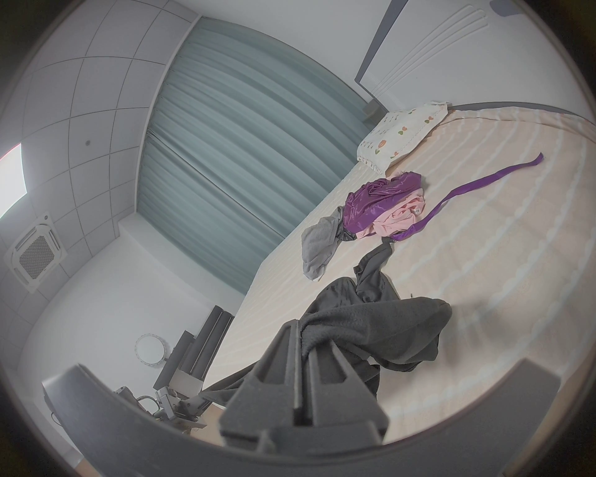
Point (263, 132) has a depth from the camera of 4.6 feet.
From the lens, point (436, 187) is about 1.1 feet away.
Measured from the camera, the closer of point (386, 170) and point (251, 213) is point (386, 170).
Going straight from point (436, 187) to point (386, 170) covers 1.0 feet.
